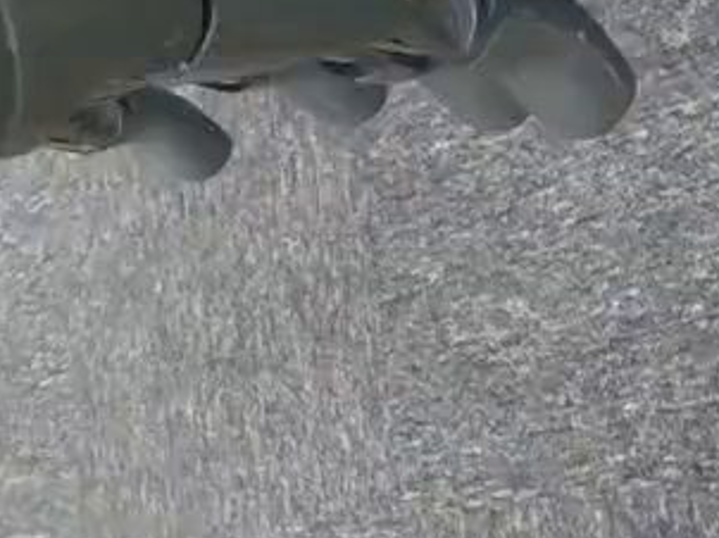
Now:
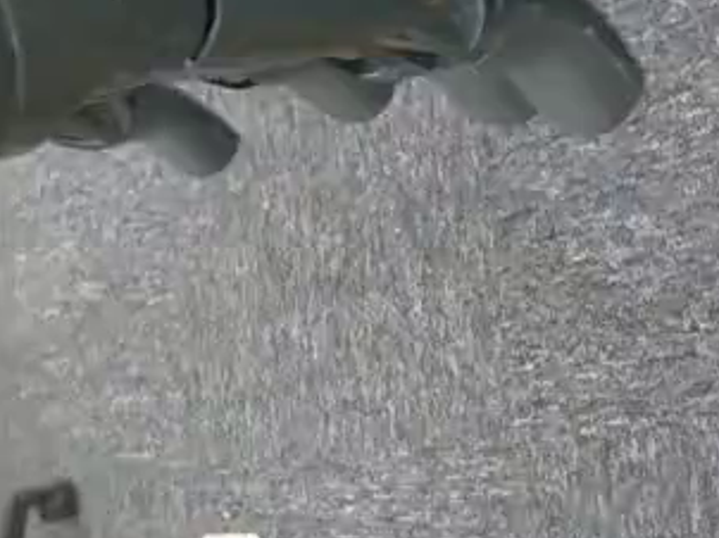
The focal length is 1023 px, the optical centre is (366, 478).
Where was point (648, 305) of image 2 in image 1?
[526, 383]
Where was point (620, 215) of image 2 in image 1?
[496, 299]
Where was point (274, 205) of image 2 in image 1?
[166, 288]
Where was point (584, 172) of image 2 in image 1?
[462, 259]
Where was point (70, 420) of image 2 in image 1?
out of view
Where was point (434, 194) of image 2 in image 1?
[322, 278]
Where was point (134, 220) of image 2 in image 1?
[25, 302]
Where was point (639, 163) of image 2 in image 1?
[512, 250]
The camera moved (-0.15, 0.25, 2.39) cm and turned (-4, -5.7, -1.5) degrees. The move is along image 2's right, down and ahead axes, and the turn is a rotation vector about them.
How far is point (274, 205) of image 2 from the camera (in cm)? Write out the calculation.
Match in image 1: (166, 288)
Lens distortion: small
Corrected for the turn = (166, 288) rotated by (4, 5.7, 1.5) degrees = (274, 212)
Shift in y = 212 - 205 = 7 px, too small to triangulate
Estimated depth ≈ 103.5 cm
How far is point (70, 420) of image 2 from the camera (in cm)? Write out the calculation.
Match in image 1: out of view, so can't triangulate
Estimated depth ≈ 133.5 cm
